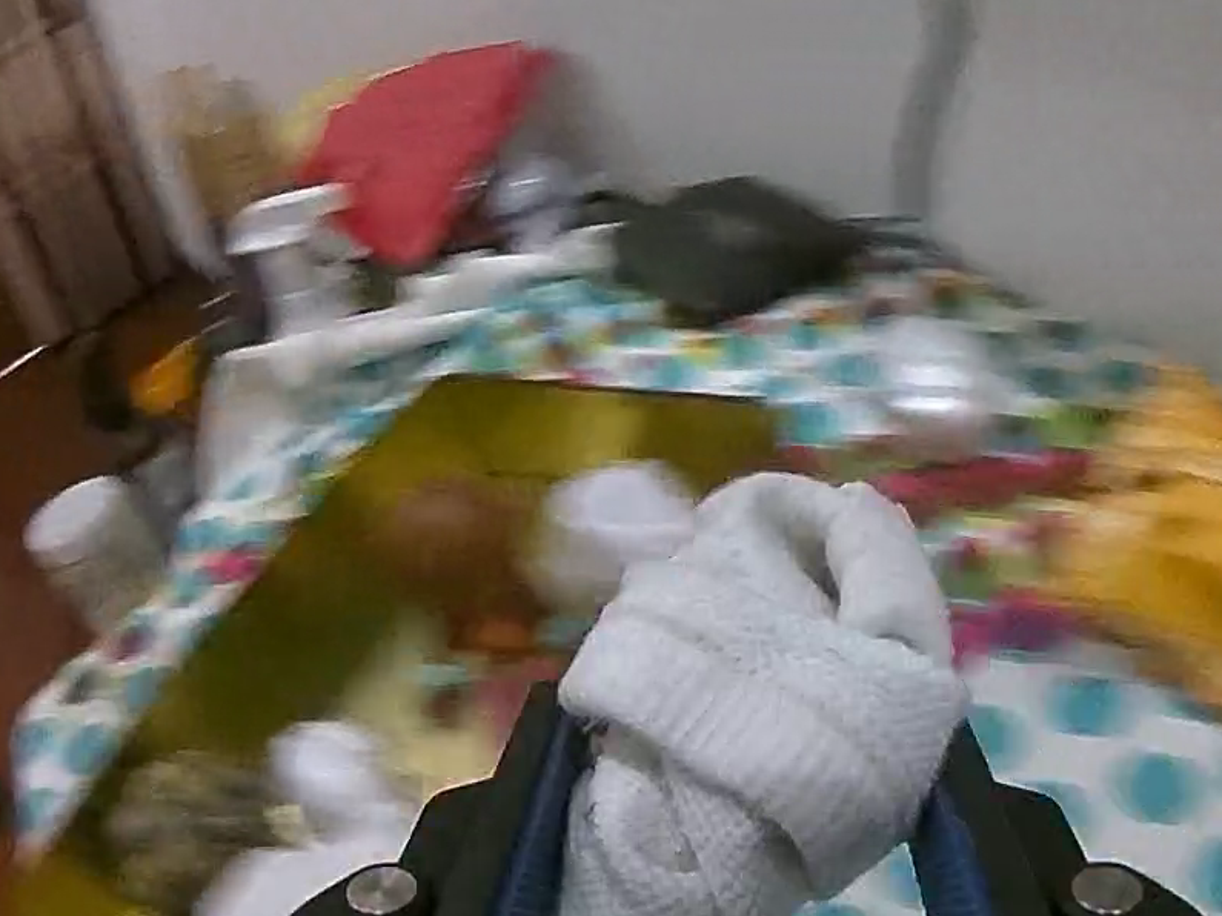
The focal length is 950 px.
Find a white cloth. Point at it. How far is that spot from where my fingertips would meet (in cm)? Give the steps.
Where the fingertips would meet: pixel (752, 722), depth ≈ 12.9 cm
White cloth: pixel (772, 690), depth ≈ 9.8 cm
Forward = object depth - fingertip depth = 9.8 - 12.9 = -3.1 cm
Right of the fingertips ≈ 0.2 cm
Down from the fingertips ≈ -1.2 cm
Distance = √(forward² + right² + down²) = √((-3.1)² + 0.2² + (-1.2)²) = 3.3 cm
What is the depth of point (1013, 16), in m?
0.390
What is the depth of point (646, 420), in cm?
36.0
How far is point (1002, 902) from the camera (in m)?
0.076
